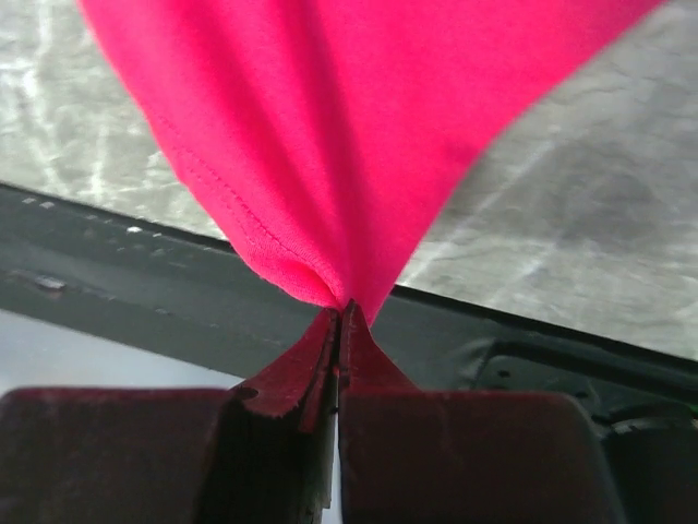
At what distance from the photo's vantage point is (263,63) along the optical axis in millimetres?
142

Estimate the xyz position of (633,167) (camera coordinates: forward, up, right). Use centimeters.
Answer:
(14.7, 3.2, 9.5)

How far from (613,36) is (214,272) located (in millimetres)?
201

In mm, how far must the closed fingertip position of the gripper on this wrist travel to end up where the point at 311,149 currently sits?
60

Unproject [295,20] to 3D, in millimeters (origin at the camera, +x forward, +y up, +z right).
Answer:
(133, 75, -20)

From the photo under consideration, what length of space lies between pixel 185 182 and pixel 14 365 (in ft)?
1.109

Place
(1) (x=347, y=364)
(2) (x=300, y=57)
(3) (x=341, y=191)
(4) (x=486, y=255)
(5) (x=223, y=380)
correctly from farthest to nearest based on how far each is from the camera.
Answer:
(5) (x=223, y=380), (4) (x=486, y=255), (3) (x=341, y=191), (2) (x=300, y=57), (1) (x=347, y=364)

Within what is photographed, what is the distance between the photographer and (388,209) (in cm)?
16.9

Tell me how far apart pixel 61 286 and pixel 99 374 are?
0.388 ft

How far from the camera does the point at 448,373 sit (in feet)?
0.803

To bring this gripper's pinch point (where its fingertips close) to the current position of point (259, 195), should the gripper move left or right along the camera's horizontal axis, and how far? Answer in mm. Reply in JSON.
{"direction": "left", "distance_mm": 32}

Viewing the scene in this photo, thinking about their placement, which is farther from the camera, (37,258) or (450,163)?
(37,258)

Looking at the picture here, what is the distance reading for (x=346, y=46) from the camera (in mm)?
137

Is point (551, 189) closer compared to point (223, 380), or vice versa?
point (551, 189)

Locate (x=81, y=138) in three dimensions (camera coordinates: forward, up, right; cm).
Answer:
(19.7, 5.6, -12.8)

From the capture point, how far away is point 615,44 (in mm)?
124

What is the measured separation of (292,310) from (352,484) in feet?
0.697

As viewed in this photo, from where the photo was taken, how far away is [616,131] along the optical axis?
140 mm

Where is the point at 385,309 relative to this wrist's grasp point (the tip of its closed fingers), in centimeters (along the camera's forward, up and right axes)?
(7.3, -0.7, 2.0)

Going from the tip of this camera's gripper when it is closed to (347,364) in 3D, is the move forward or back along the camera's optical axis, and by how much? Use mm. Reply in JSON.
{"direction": "back", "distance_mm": 59}

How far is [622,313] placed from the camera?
0.621ft

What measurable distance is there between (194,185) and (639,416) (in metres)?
0.236

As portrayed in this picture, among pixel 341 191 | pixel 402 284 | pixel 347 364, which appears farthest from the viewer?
pixel 402 284

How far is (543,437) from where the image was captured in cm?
3.1

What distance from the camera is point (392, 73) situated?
0.456 feet

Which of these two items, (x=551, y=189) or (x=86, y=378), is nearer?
(x=551, y=189)

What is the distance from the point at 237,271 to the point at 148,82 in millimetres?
102
